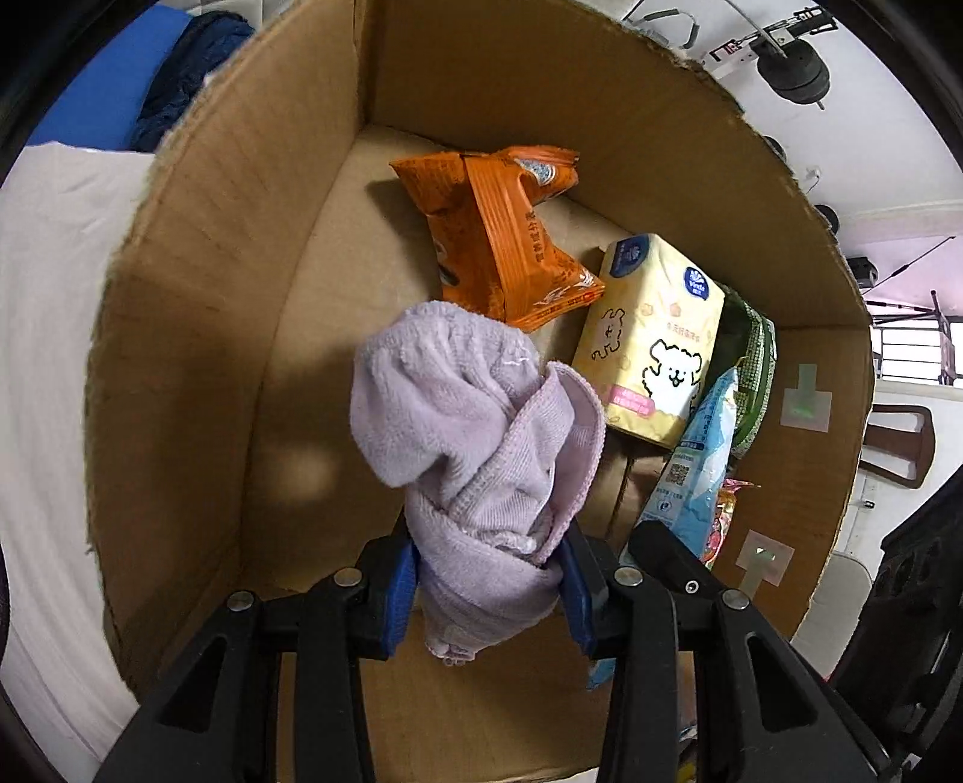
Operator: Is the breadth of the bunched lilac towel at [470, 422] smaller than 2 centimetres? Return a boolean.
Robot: false
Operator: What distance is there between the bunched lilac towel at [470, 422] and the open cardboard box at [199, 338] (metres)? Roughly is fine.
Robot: 0.07
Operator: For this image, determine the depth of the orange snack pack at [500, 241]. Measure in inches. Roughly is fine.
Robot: 5
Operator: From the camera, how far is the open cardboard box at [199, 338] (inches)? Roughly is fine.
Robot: 3
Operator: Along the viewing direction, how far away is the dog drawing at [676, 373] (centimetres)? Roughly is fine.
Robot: 15
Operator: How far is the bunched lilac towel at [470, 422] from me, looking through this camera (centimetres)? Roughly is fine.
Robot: 8
